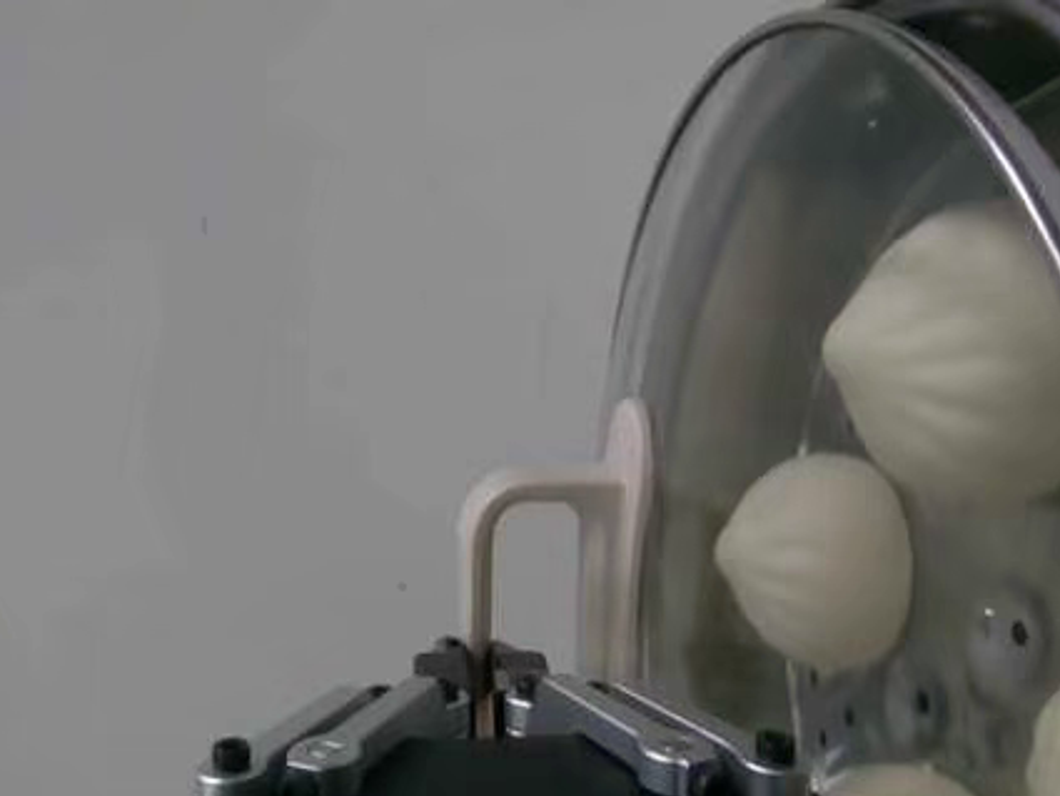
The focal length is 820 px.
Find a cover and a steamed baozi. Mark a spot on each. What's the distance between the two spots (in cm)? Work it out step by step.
Cover: at (874, 400), depth ~ 22.5 cm
Steamed baozi: at (816, 560), depth ~ 27.2 cm
Offset across the image ~ 5.0 cm
Depth offset = 27.2 - 22.5 = 4.7 cm
Distance = sqrt(offset across the image**2 + depth offset**2) = sqrt(5.0**2 + 4.7**2) = 6.9 cm
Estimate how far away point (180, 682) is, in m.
0.55
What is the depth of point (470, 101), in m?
0.51
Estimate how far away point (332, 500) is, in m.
0.53
